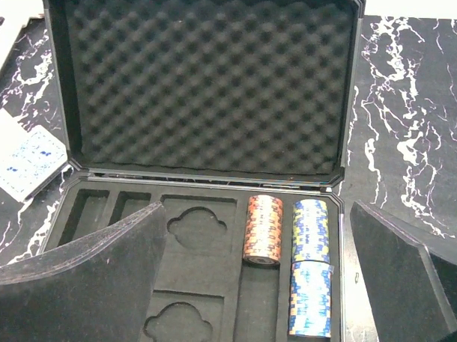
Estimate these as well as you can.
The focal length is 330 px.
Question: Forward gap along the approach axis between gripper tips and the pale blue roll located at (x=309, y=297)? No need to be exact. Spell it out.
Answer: twenty millimetres

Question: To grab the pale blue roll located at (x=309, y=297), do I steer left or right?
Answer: right

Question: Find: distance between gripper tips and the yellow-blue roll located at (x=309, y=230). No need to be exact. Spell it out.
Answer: two hundred four millimetres

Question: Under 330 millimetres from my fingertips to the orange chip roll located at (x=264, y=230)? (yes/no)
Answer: yes

